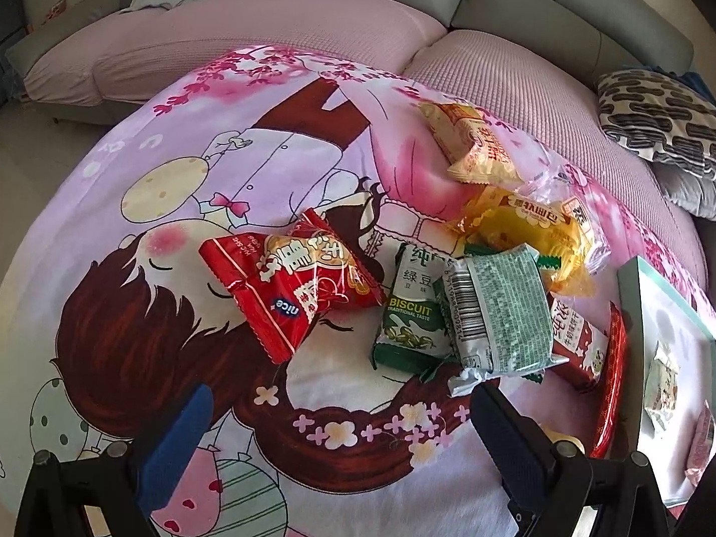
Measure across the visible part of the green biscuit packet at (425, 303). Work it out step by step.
Physical size ≈ 6.8 cm
Endpoints: (407, 372), (439, 256)
Size in pixels = √((439 - 407)² + (372 - 256)²) = 120 px
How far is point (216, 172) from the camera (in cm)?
19.0
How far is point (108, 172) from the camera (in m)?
0.187
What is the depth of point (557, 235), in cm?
15.1
